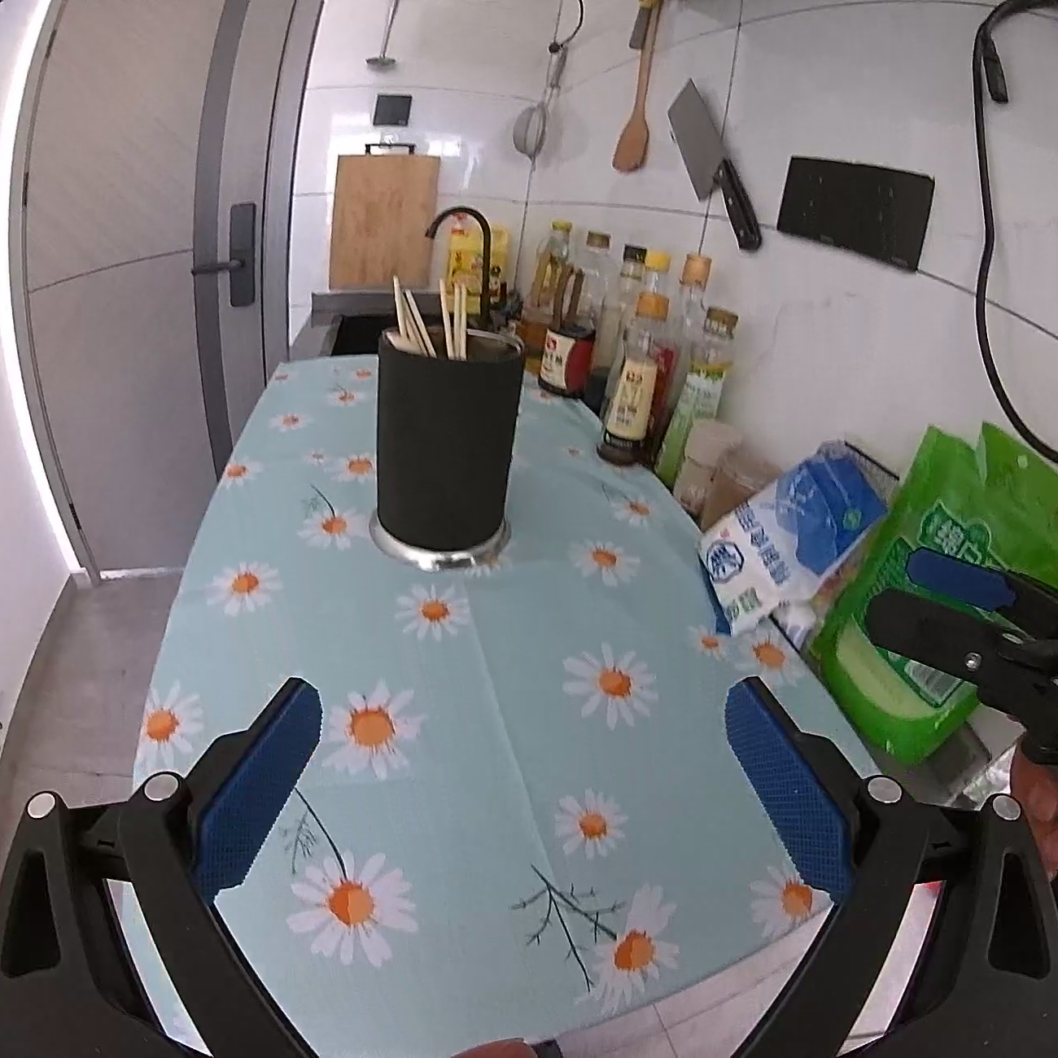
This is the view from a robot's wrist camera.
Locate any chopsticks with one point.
(419, 325)
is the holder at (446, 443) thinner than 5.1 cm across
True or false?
False
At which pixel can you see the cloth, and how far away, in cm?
(491, 733), 27.7 cm
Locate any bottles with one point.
(638, 382)
